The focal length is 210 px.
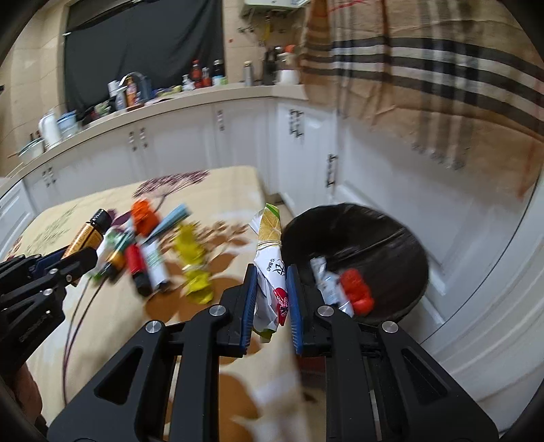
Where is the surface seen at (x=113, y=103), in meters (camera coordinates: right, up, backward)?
(-1.282, 0.927, -1.120)

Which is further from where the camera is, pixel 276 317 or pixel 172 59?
pixel 172 59

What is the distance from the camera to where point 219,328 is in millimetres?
70

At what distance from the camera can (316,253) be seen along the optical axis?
44.5cm

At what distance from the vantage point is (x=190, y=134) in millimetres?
1009

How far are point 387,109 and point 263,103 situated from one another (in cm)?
87.3

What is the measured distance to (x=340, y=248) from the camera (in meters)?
0.458

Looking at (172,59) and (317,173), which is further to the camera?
(172,59)

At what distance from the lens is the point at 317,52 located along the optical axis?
435 millimetres

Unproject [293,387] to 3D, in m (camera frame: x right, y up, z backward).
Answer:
(0.015, -0.121, -0.115)

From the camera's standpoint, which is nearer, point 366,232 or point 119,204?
point 119,204

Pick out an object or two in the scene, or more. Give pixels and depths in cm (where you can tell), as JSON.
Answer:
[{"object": "yellow wrapper", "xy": [194, 262], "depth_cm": 20.0}, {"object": "orange wad", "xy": [145, 216], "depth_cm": 24.8}, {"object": "red bottle", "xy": [135, 264], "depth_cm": 19.0}, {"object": "black-lined trash bin", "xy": [401, 238], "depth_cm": 35.6}, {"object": "plaid cloth", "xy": [425, 68]}]

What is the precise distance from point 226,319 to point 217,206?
253 mm

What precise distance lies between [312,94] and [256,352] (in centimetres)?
59.0

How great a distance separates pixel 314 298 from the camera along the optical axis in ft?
0.288

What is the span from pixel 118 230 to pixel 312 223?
36.7 centimetres

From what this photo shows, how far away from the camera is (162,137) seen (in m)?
0.961

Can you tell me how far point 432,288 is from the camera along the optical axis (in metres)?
0.340
